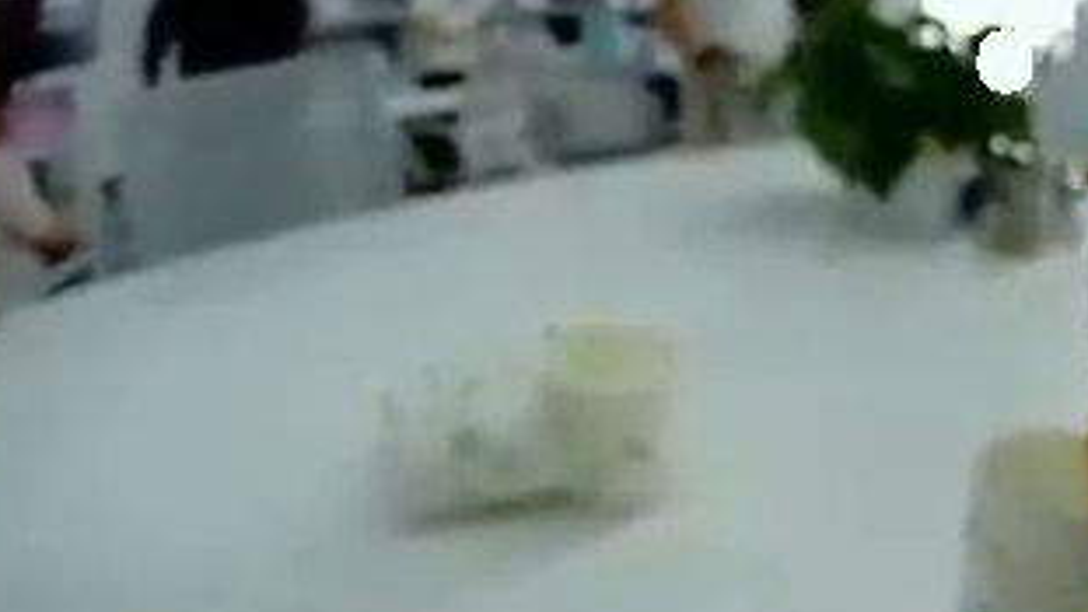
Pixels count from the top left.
**Question:** Figure out the length of the white paper cup at (592, 414). Measure in centimetres. Format: JSON
**Answer:** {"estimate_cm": 9.8}

**Question:** Please check if the white paper cup at (592, 414)'s width goes beyond 4cm. Format: JSON
**Answer:** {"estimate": true}

**Question:** Tell me how far into the scene the white paper cup at (592, 414) sits, measured from the camera. Measure in centimetres. Format: JSON
**Answer:** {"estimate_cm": 36.3}

